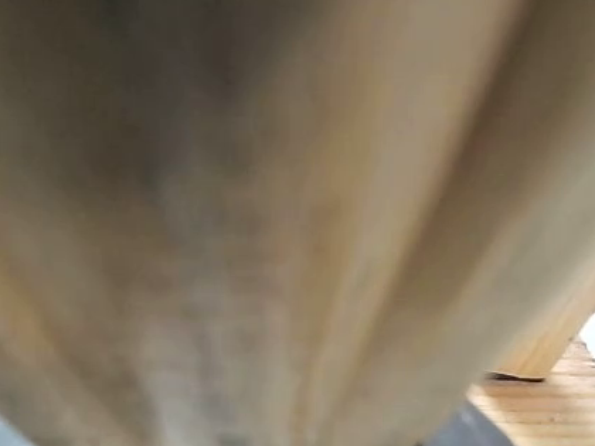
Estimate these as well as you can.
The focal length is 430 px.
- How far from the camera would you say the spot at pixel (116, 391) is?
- 4.9 cm
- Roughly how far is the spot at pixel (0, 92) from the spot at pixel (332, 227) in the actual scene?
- 2.9 cm
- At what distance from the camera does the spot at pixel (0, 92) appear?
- 3.3 cm
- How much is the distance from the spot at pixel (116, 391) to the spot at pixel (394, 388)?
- 3.5 cm
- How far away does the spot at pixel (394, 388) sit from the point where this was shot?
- 5.4 cm
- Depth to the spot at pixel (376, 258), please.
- 4.3 cm
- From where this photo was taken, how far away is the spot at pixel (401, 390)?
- 5.4 cm
